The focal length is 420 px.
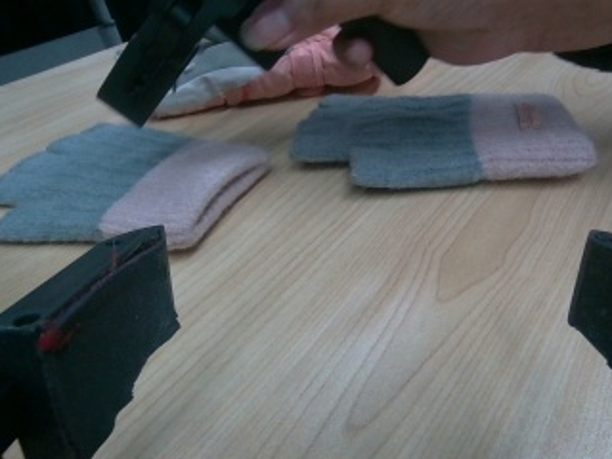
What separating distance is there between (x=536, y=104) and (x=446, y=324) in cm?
16.2

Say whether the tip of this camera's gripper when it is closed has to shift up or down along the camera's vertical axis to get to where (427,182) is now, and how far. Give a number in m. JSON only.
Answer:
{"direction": "up", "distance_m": 0.030}

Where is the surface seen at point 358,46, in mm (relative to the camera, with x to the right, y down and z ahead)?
(26, -89, 199)

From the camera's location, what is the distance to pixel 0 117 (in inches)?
14.01

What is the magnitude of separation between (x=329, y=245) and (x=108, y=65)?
0.372 meters

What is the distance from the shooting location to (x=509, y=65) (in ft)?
1.017

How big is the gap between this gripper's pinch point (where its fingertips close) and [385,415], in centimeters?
5.1

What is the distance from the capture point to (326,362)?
5.49 inches

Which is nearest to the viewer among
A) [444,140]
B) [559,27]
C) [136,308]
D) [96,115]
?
[136,308]

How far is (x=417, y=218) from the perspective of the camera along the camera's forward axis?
189mm

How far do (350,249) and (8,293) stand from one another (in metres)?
0.151

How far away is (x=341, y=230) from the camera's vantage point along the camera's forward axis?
0.623ft

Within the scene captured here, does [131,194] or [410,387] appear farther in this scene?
[131,194]

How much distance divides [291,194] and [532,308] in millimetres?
124

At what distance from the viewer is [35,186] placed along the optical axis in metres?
0.243

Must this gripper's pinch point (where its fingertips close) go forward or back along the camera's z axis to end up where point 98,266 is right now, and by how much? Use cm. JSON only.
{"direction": "back", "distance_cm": 3.6}

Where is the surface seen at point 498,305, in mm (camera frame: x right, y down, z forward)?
(71, 28, 147)

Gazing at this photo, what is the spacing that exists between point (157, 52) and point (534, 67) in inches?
10.67

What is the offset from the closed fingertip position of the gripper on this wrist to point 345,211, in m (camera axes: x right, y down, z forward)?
(0.002, -0.015, 0.089)

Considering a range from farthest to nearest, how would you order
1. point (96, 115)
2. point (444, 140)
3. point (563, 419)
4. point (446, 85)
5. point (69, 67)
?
point (69, 67), point (96, 115), point (446, 85), point (444, 140), point (563, 419)

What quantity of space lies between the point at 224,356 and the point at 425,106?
18.7 cm

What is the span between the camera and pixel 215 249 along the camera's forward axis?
0.191 meters

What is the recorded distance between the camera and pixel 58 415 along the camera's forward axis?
0.062 meters

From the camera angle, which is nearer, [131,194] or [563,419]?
[563,419]

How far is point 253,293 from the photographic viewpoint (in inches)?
6.60

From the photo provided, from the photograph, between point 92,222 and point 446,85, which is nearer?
point 92,222

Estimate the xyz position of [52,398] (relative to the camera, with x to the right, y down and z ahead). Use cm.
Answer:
(-3.6, 2.4, 6.1)
